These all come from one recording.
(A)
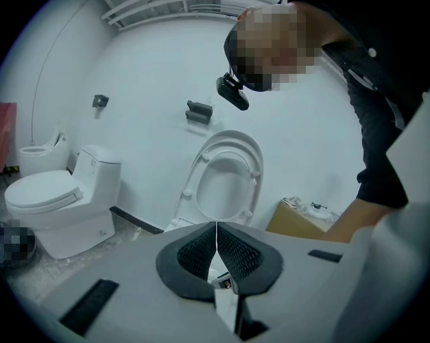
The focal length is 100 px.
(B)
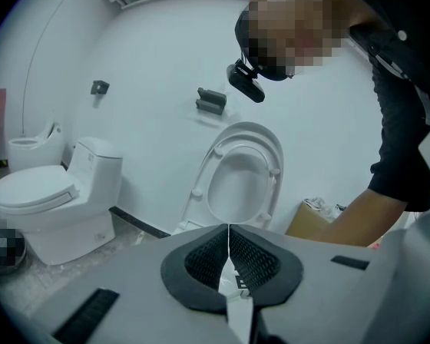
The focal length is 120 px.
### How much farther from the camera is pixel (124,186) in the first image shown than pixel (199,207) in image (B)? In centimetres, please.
28.2 centimetres

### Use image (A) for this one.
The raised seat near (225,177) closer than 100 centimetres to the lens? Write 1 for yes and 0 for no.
1

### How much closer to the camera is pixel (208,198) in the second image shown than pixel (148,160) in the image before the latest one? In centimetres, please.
24.2 centimetres

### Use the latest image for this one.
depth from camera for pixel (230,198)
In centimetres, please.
about 52.8 centimetres

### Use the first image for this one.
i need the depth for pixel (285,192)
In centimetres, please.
about 75.7 centimetres

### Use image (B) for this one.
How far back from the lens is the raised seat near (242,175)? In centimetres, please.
about 52.0 centimetres

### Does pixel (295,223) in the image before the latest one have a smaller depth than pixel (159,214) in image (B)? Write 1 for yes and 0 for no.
1

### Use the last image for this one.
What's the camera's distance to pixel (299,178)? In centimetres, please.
about 67.8 centimetres

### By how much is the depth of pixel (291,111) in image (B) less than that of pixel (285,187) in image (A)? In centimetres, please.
14.3 centimetres

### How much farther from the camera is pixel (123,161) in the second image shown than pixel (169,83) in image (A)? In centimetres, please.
17.2 centimetres

